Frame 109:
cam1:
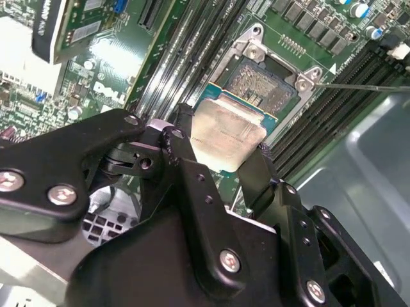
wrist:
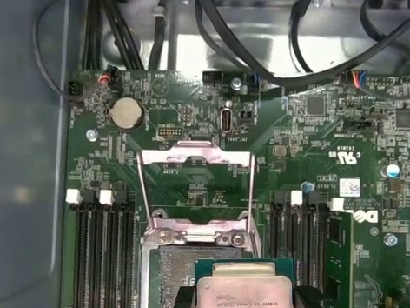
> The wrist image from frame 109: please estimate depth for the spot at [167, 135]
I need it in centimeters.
22.8 cm
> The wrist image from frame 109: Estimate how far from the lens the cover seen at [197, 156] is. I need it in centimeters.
22.0 cm
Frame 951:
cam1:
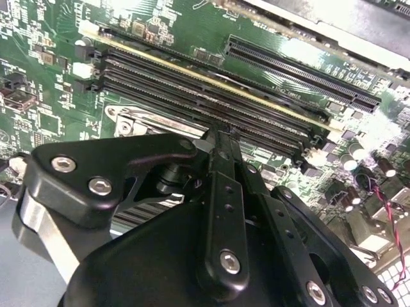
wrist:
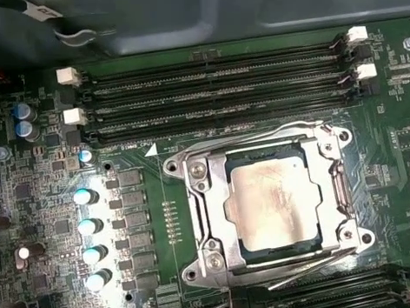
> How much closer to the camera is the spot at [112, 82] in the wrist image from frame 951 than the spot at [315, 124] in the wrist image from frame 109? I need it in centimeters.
4.0 cm
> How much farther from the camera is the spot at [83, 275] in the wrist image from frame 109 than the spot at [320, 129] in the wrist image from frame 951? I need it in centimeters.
3.9 cm
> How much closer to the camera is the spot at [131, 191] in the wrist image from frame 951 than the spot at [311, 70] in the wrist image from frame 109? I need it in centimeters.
5.9 cm
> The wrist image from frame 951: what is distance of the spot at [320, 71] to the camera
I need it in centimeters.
18.7 cm
